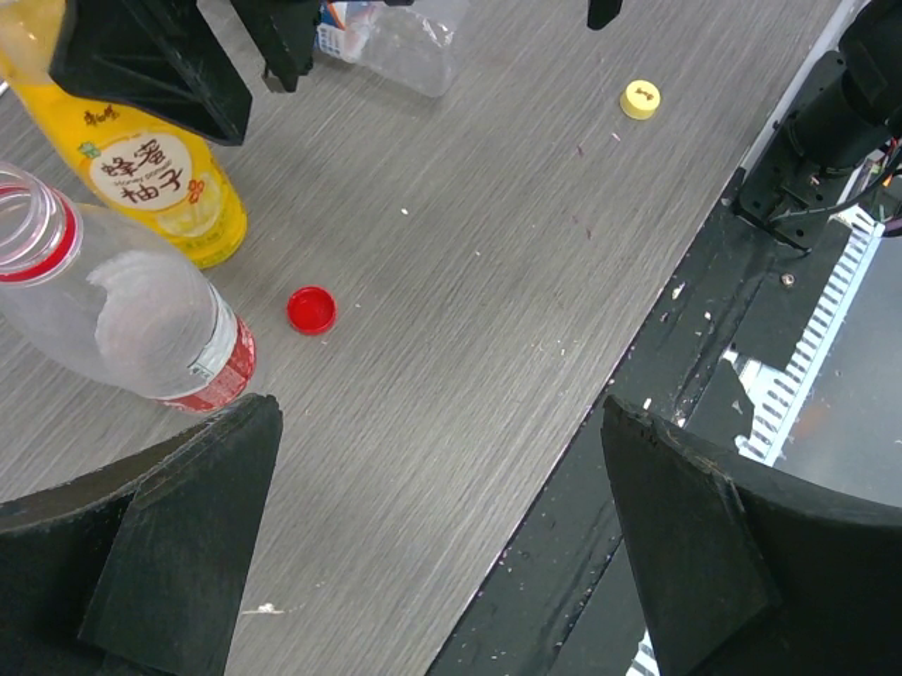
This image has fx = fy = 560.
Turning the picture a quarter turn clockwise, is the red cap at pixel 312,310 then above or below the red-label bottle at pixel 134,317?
below
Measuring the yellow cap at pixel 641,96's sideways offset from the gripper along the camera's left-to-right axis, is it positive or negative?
positive
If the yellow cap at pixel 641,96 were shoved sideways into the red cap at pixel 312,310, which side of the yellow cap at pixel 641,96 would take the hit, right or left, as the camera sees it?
left
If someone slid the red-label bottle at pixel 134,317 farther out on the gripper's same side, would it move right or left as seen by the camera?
left
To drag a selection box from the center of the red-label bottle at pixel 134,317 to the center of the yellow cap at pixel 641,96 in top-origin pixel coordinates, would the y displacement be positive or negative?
negative
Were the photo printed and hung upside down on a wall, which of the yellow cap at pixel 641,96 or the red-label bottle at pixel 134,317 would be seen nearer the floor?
the yellow cap
